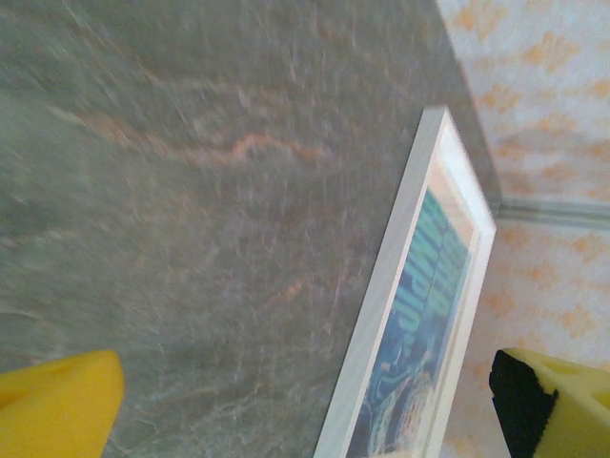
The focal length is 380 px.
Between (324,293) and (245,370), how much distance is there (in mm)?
93

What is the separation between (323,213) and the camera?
296 mm

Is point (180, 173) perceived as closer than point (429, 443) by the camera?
Yes

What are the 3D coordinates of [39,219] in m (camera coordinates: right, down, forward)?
(-0.104, -0.004, 0.148)

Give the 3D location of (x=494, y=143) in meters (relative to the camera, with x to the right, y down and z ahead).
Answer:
(0.323, -0.144, 0.620)

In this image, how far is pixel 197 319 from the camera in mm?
216

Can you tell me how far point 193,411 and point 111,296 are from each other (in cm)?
9.4

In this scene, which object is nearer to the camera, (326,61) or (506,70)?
(326,61)

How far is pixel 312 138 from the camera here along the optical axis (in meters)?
0.272

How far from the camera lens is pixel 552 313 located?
69.6 centimetres

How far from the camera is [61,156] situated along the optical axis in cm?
15.1

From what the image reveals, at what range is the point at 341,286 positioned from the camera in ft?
1.092

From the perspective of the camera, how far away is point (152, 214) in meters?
0.185

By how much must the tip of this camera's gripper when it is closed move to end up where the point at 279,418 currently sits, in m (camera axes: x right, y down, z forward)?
(-0.017, 0.111, 0.196)

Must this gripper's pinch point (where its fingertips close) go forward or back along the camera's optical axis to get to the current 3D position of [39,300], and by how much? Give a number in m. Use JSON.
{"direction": "forward", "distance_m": 0.059}

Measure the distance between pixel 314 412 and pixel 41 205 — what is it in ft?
0.892

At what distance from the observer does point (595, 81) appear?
1.436ft

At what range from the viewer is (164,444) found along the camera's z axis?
210 millimetres

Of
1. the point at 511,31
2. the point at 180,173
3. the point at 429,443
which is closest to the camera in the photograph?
the point at 180,173

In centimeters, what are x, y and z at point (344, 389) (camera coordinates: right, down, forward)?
(4.1, 14.7, 34.4)

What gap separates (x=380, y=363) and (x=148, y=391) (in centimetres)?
27.2

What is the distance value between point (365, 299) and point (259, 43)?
245 mm

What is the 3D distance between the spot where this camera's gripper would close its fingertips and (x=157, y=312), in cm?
12.7

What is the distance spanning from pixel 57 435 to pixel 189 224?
0.137m

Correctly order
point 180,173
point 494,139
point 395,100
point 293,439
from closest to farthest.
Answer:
point 180,173 → point 293,439 → point 395,100 → point 494,139

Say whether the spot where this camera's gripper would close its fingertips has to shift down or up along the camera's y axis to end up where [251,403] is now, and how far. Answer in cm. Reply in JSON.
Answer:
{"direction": "down", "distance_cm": 8.6}

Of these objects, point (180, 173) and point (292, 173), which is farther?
point (292, 173)
